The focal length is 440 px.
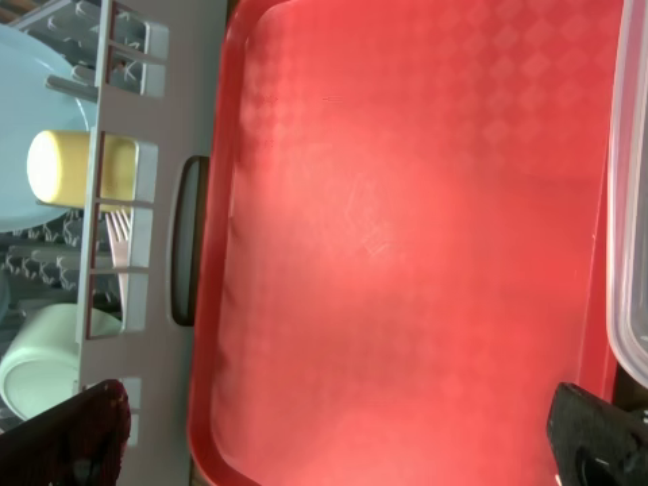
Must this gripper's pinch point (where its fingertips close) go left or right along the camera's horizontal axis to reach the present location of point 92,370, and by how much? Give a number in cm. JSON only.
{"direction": "left", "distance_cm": 17.4}

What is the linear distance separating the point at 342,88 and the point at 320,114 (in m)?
0.024

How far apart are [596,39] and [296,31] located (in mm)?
208

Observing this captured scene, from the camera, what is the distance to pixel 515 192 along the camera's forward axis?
238 millimetres

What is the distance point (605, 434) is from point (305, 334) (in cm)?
25.7

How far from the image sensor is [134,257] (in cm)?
35.0

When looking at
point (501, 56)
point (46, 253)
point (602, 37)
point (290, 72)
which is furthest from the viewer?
point (46, 253)

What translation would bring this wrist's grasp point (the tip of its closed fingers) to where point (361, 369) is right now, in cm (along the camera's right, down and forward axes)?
(2.2, 5.0, 19.7)

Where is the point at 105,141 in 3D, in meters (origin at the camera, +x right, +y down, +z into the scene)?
(-0.166, -0.078, 0.339)

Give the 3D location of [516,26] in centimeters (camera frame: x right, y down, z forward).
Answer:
(10.8, -12.2, 24.0)

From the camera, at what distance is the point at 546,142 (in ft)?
0.754

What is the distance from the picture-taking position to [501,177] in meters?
0.243

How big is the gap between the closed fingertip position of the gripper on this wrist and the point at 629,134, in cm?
17.5

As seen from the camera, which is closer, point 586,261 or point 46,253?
point 586,261

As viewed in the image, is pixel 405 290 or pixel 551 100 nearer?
pixel 551 100

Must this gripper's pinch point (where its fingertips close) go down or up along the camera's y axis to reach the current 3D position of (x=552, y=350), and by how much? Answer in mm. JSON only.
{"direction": "down", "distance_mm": 22}

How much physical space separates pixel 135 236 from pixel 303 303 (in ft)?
0.472

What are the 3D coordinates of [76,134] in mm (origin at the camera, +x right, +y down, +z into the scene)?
(-190, -83, 340)

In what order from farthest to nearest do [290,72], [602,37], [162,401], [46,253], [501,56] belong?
1. [46,253]
2. [162,401]
3. [290,72]
4. [501,56]
5. [602,37]

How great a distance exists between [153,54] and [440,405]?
330 millimetres

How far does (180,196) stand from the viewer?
0.369m

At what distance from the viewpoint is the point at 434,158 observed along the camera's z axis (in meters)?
0.267

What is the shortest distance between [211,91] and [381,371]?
0.890 ft

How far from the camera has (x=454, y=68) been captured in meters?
0.261

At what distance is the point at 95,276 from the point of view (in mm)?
341

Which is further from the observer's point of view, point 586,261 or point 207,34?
point 207,34

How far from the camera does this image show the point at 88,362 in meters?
0.325
